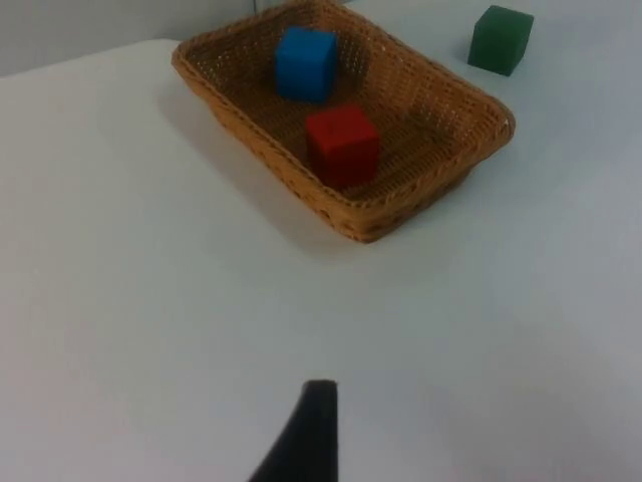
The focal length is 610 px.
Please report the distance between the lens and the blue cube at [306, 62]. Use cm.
59.0
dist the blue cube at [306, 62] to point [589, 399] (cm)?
38.2
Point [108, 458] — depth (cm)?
39.8
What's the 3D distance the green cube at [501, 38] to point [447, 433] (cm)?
43.1
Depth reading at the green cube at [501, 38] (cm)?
65.0
